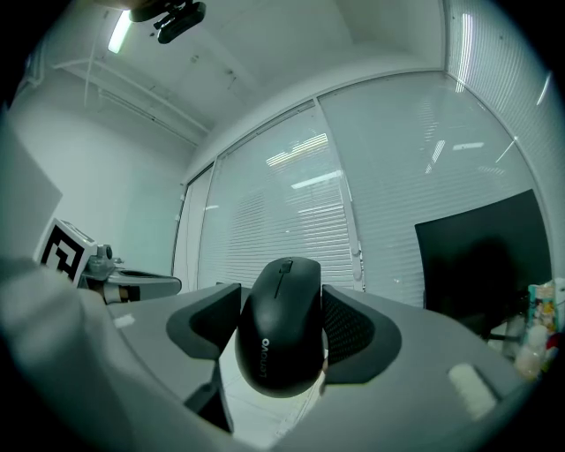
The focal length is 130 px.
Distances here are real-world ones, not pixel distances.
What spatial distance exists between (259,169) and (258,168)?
0.98 inches

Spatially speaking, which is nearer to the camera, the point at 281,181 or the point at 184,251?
the point at 281,181

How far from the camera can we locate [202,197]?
1489mm

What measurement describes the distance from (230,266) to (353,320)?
90.1 cm

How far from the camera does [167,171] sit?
5.566 feet

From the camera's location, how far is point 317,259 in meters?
0.56

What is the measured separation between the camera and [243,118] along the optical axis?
138.6 centimetres

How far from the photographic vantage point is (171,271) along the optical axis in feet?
4.91

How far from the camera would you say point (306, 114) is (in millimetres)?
859

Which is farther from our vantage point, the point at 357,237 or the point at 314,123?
the point at 314,123

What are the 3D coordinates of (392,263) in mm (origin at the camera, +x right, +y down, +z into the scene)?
(410, 155, 405)

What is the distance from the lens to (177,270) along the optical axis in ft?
4.81

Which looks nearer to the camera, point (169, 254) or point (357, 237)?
point (357, 237)

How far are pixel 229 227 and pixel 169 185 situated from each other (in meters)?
1.68

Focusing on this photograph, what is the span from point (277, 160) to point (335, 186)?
469 millimetres

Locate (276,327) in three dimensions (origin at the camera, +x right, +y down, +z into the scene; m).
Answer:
(-0.004, 0.072, 0.077)

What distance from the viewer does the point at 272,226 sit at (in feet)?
2.44

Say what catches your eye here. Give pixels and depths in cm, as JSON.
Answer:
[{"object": "mouse", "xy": [280, 328], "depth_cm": 7.6}]
